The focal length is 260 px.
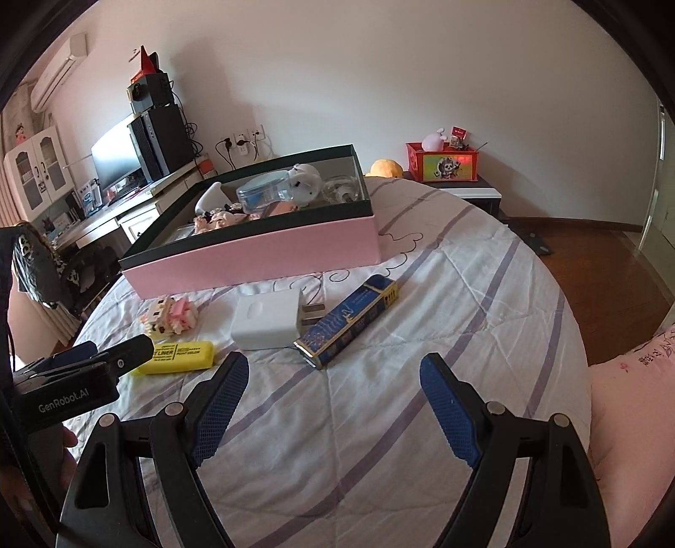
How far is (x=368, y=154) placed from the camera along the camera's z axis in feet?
3.92

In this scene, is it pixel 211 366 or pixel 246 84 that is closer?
pixel 211 366

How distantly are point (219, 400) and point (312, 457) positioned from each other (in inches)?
2.42

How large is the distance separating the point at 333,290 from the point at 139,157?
1.31m

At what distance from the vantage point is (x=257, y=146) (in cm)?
118.2

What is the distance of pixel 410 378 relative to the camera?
0.432 feet

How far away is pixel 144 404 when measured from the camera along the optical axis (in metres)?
0.14

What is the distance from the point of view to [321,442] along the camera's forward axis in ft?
0.38

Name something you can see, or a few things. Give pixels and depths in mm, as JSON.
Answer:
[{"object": "white charger", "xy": [267, 321], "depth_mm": 163}, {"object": "red toy bin", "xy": [441, 162], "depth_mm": 1005}, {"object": "narrow blue box", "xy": [350, 321], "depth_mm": 157}, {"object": "yellow highlighter", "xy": [181, 357], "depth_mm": 159}]

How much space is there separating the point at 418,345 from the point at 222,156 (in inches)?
56.99

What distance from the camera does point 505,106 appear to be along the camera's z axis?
2.947 feet

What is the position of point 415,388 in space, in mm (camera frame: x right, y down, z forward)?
(44, 53, 127)

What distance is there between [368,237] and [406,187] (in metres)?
0.17

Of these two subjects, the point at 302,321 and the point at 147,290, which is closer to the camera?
the point at 302,321

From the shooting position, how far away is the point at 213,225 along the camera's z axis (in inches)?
9.93

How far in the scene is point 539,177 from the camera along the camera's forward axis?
111.8 centimetres

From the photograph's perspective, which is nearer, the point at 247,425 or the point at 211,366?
the point at 247,425

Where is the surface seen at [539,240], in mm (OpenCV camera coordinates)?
(1282, -302, 1213)
